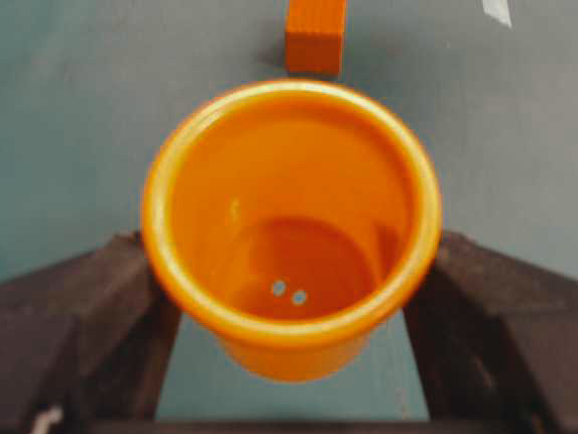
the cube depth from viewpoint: 26.2cm
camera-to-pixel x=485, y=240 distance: 23.6cm
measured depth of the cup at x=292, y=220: 15.7cm
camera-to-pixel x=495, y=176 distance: 25.2cm
